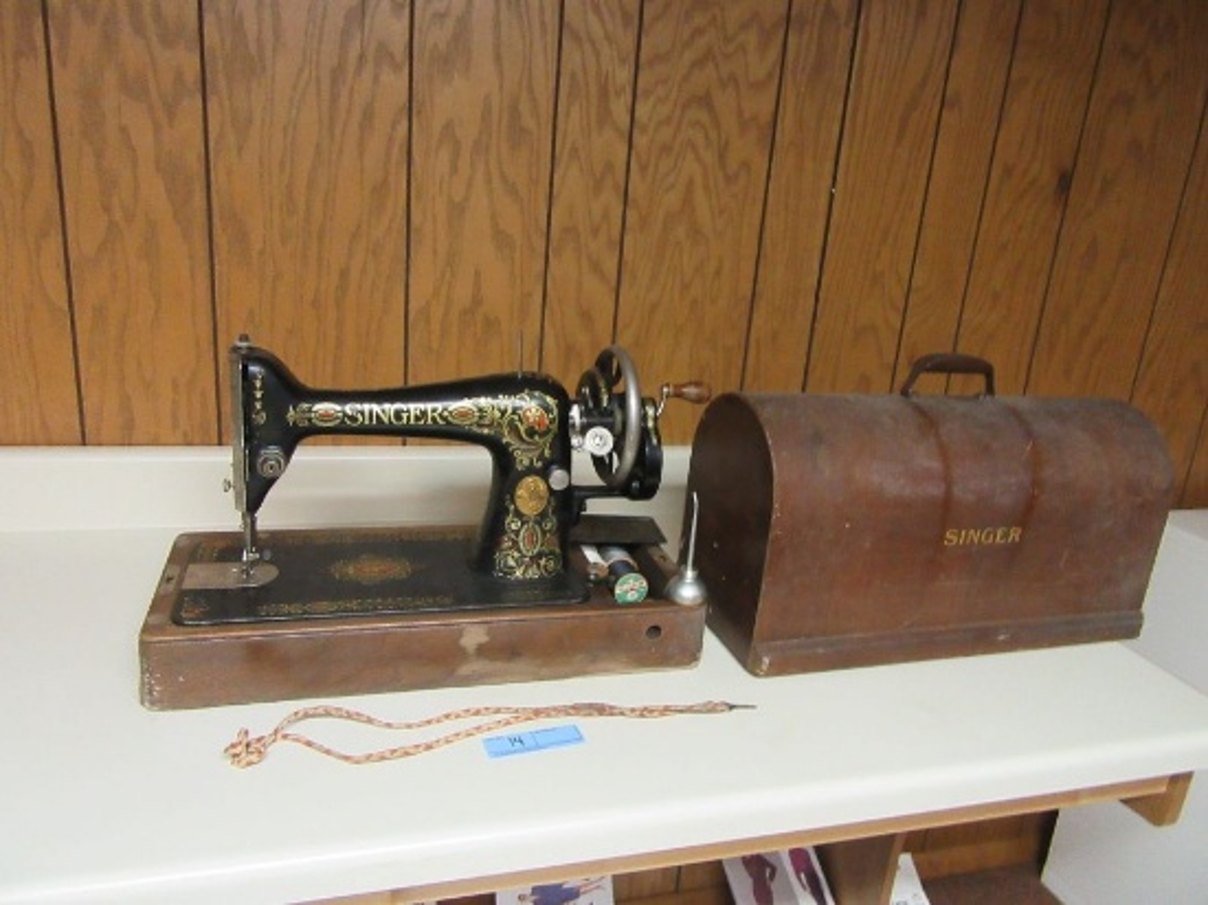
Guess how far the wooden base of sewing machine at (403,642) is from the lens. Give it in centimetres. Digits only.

100.4

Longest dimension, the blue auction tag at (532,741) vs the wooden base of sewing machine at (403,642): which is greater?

wooden base of sewing machine

